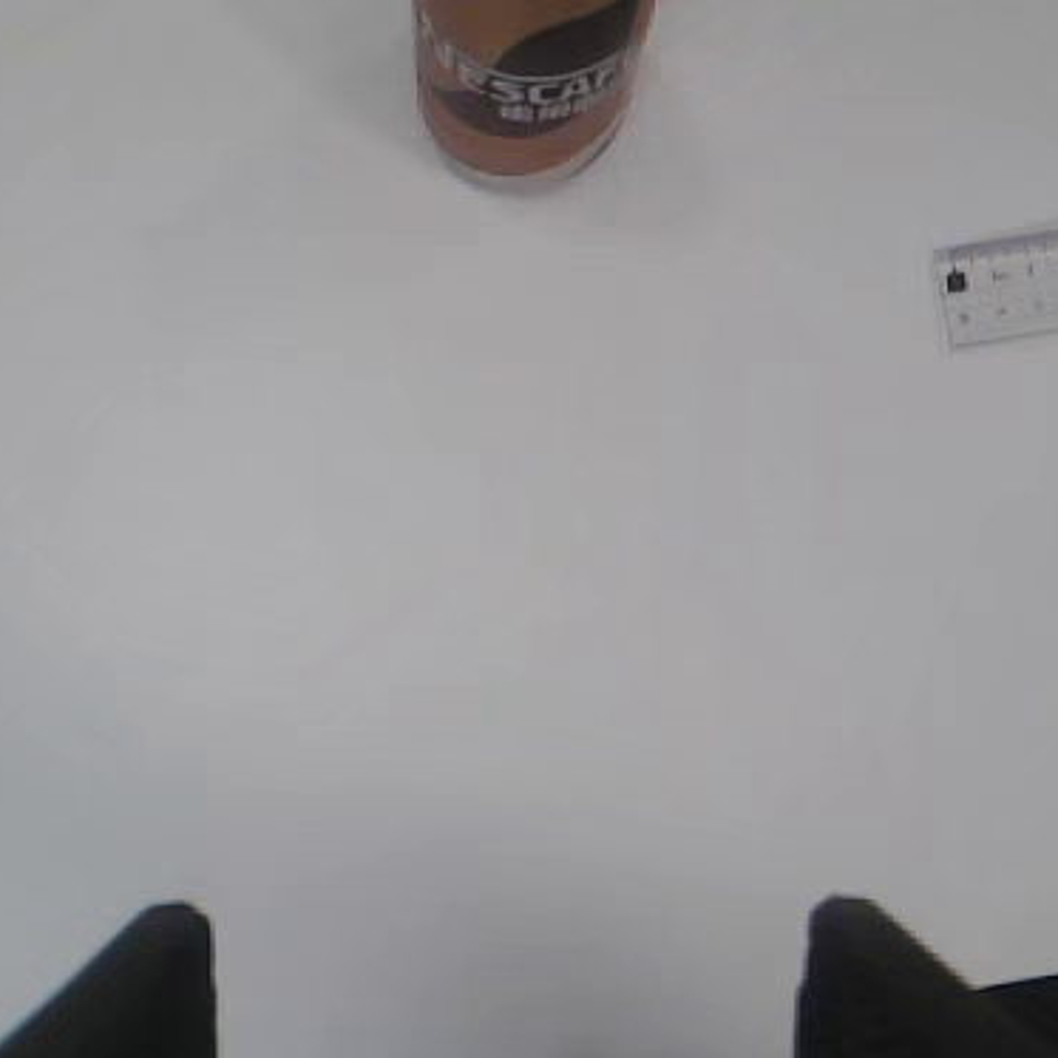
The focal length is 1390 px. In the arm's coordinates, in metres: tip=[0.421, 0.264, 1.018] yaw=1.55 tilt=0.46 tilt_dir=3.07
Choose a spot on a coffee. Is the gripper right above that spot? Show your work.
Coffee: at (534, 86)
Spot straight below the gripper: (470, 834)
Gap right in the picture ≈ 0.013 m
Gap up in the picture ≈ 0.176 m
Picture right, in the arm's axes = (cos(yaw), sin(yaw)) = (cos(1.55), sin(1.55)) = (0.021, 1.000)
Picture up, in the arm's axes = (-sin(yaw), cos(yaw)) = (-1.000, 0.021)
Move = gap right * picture right + gap up * picture up = 0.013 * (0.021, 1.000) + 0.176 * (-1.000, 0.021) = (-0.176, 0.017) m
New position = tip + move = (0.421, 0.264) + (-0.176, 0.017) = (0.245, 0.281) m
Length of the move = sqrt((-0.176)^2 + 0.017^2) = 0.177 m
Lined up (within 0.02 m)? 0.177 >= 0.02, so no
